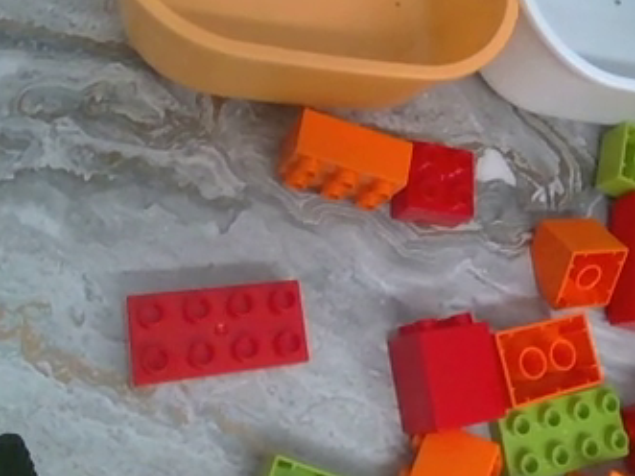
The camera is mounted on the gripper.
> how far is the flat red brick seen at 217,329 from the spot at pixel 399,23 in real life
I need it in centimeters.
17.2
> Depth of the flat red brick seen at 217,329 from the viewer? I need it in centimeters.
27.6
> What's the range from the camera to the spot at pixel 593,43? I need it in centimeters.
39.0
